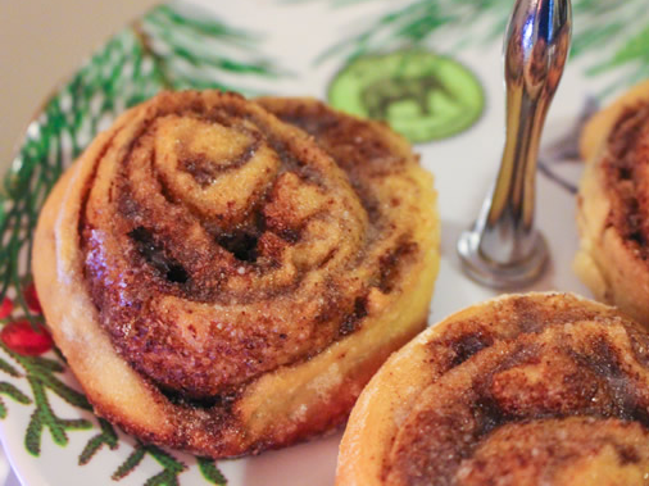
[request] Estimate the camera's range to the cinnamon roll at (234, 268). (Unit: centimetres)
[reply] 22.6 centimetres
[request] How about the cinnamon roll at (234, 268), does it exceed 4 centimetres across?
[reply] Yes
